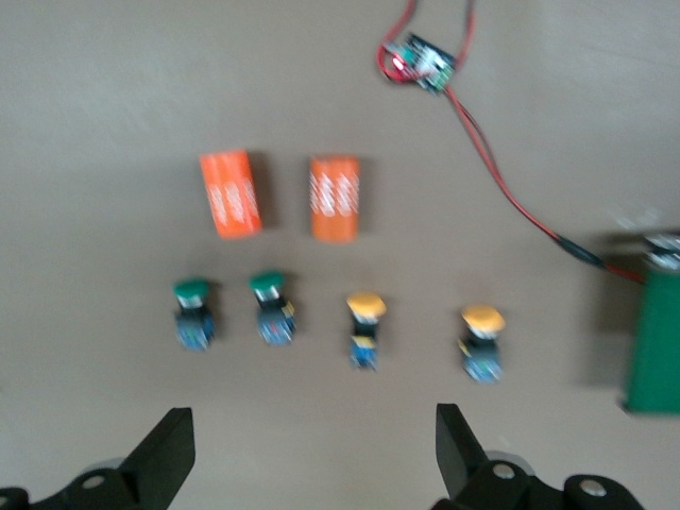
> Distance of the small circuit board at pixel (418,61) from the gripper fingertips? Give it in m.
0.330 metres
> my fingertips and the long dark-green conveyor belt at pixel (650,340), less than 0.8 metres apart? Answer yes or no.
yes
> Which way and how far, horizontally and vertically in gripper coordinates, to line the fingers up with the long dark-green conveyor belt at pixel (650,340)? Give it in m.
0.294 metres right, 0.031 metres down
